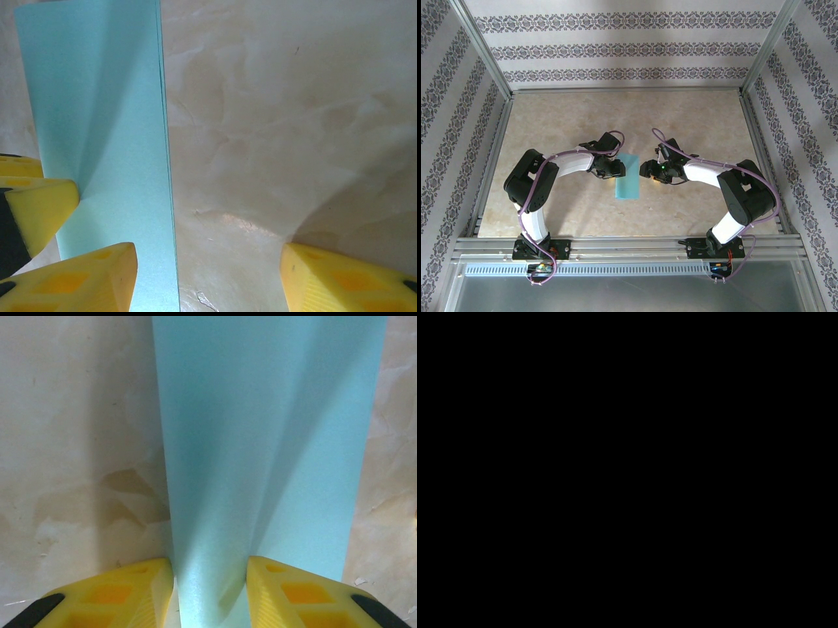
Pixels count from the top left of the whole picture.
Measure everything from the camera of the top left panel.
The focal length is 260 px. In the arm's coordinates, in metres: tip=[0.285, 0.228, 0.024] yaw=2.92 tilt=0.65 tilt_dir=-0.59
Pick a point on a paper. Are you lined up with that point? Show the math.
Paper: at (97, 111)
Where the gripper would land if lowered straight down: (231, 237)
Error right in the picture ≈ -0.081 m
Error up in the picture ≈ 0.049 m
Picture right, in the arm's axes = (cos(yaw), sin(yaw)) = (cos(2.92), sin(2.92)) = (-0.976, 0.220)
Picture up, in the arm's axes = (-sin(yaw), cos(yaw)) = (-0.220, -0.976)
Move = error right · picture right + error up · picture up = -0.081 · (-0.976, 0.220) + 0.049 · (-0.220, -0.976) = (0.068, -0.066) m
Goal = tip + move = (0.285, 0.228) + (0.068, -0.066) = (0.353, 0.162) m
Distance to move = √(0.068² + (-0.066)²) = 0.095 m
Lined up (within 0.02 m)? 0.095 ≥ 0.02, so no
